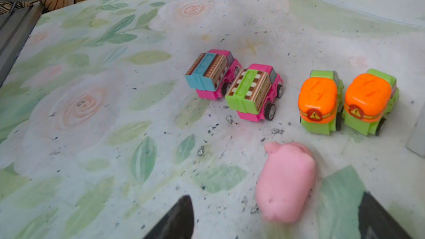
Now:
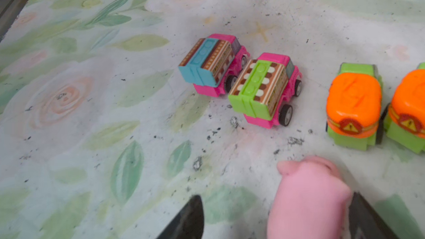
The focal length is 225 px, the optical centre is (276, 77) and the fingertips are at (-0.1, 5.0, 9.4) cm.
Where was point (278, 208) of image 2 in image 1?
[263, 175]
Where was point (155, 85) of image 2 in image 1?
[162, 92]
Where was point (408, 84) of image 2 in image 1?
[355, 83]
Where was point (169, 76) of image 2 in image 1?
[174, 84]
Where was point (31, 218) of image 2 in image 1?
[67, 198]
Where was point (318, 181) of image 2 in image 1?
[292, 155]
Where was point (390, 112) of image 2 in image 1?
[345, 105]
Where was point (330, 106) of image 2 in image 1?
[300, 101]
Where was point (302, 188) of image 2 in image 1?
[279, 158]
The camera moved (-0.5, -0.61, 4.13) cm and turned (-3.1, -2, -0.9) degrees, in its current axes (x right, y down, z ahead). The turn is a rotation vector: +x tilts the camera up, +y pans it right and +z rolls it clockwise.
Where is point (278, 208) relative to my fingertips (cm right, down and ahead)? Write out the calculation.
Match in image 1: (263, 175)
Lens distortion: small
With the camera's turn undone = (263, 175) rotated by (3.1, 2, 0.9) degrees = (270, 161)
Parallax in y = 161 − 208 = -47 px
Pixels from centre = 161 − 77 = 84 px
Depth = (focal length × move down − pixels from centre × move ahead) ÷ parallax = (225 × (-0.61) − 84 × 4.13) ÷ (-47) = (-137.25 − 346.92) ÷ (-47) = -484.17 ÷ (-47) = 10.3 cm
Right of the camera ≈ 0.1 cm
Down from the camera ≈ 5.6 cm
Offset = (right, down, depth) − fingertips = (0.1, 5.6, 10.3) − (-0.1, 5.0, 9.4) = (0.2, 0.6, 0.9) cm
Would the fingertips close on that exact spot? maybe
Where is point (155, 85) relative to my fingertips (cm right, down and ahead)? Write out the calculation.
Match in image 1: (162, 92)
Lens distortion: small
With the camera's turn undone = (162, 92) rotated by (3.1, 2, 0.9) degrees = (172, 78)
Parallax in x = 172 − 155 = 17 px
Pixels from centre = 172 − 276 = -104 px
Depth = (focal length × move right − pixels from centre × move ahead) ÷ parallax = (225 × (-0.5) − (-104) × 4.13) ÷ 17 = (-112.5 − (-429.52)) ÷ 17 = 317.02 ÷ 17 = 18.6 cm
Right of the camera = (x − centre x) × depth ÷ focal length = (155 − 276) × 18.6 ÷ 225 = -10.0 cm
Down from the camera = (y − centre y) × depth ÷ focal length = (85 − 77) × 18.6 ÷ 225 = 0.7 cm
Offset = (right, down, depth) − fingertips = (-10.0, 0.7, 18.6) − (-0.1, 5.0, 9.4) = (-9.9, -4.3, 9.2) cm
Would the fingertips close on that exact spot? no
